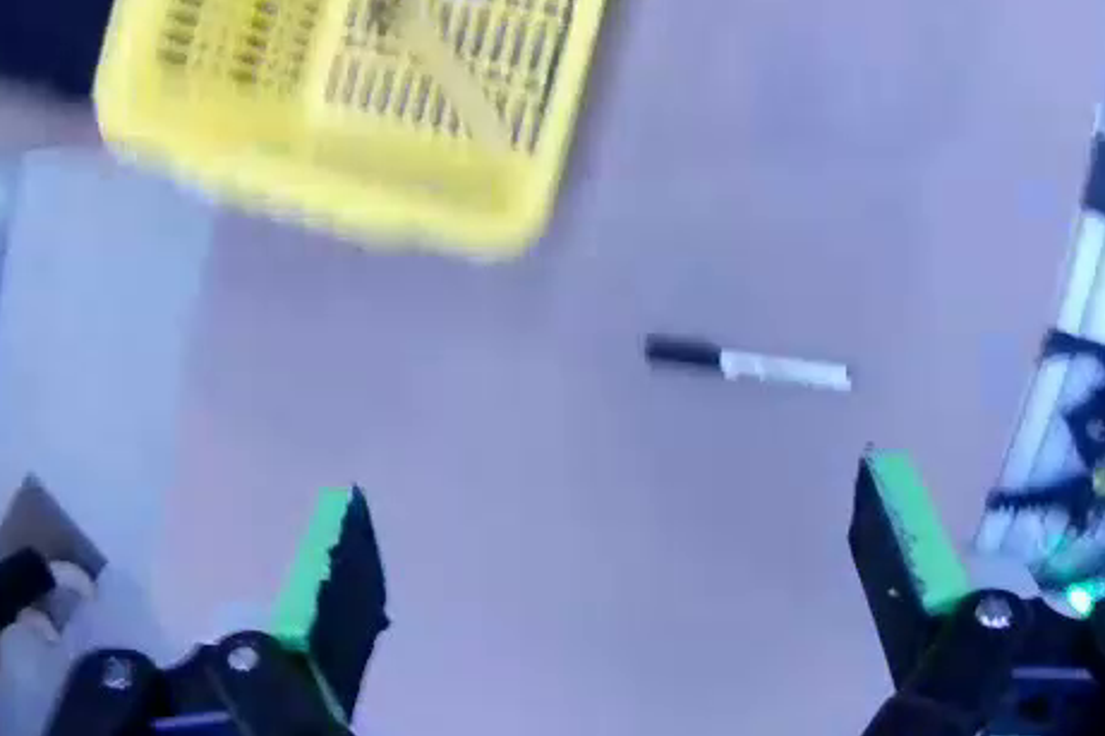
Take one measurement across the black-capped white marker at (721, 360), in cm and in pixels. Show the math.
True span ~ 14.1 cm
Endpoints: (646, 347), (849, 382)
Span in the image = sqrt((849 - 646)**2 + (382 - 347)**2) = 206 px
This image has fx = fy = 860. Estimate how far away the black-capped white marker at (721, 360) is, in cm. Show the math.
Distance from the camera = focal length * true span / span in the image = 860 * 14.1 / 206 = 58.9 cm
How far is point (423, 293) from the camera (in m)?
0.601
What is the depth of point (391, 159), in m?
0.582
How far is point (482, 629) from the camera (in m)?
0.604
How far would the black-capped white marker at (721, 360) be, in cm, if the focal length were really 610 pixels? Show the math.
Distance from the camera = focal length * true span / span in the image = 610 * 14.1 / 206 = 41.8 cm
